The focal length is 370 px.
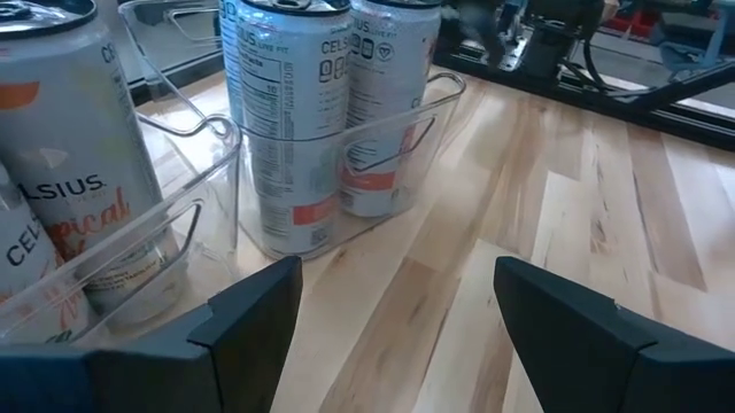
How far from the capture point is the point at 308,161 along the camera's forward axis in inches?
7.99

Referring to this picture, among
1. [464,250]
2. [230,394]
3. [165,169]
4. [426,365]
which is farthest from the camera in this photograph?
[165,169]

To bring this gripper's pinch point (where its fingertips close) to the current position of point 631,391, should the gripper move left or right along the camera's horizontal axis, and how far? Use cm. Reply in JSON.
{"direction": "right", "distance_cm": 3.2}

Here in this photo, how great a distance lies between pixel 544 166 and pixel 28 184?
41.2 cm

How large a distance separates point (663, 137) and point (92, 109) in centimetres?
61.1

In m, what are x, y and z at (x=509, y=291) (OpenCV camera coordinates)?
(0.037, 0.022, 0.098)

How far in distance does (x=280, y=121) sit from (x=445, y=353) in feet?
0.538

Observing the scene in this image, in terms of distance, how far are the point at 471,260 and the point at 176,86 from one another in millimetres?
380

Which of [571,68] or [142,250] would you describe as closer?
[142,250]

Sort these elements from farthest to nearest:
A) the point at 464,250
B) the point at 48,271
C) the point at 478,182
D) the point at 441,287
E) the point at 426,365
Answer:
the point at 478,182 → the point at 464,250 → the point at 441,287 → the point at 426,365 → the point at 48,271

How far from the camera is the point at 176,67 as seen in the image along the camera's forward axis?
0.436 metres

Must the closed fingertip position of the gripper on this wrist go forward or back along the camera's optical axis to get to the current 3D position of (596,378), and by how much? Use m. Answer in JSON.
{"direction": "back", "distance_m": 0.042}

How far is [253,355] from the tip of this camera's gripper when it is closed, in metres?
0.050

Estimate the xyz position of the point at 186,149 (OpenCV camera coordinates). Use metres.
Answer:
(-0.172, -0.056, 0.347)

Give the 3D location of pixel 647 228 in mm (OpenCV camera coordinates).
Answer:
(255, 17, 339)

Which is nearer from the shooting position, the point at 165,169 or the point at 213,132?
the point at 165,169

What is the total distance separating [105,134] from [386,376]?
181mm

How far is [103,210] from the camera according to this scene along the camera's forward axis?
156 mm

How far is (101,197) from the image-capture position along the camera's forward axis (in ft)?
0.501

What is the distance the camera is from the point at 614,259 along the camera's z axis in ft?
0.997

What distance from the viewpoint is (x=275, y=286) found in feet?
0.272

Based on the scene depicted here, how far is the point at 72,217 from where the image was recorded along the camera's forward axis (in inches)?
5.90

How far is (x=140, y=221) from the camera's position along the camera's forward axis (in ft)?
0.526

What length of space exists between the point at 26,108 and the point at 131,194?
0.049 meters

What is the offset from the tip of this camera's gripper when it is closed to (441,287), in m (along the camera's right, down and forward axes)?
(0.040, 0.036, 0.153)

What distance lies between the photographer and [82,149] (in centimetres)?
14.1

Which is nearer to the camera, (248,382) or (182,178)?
(248,382)
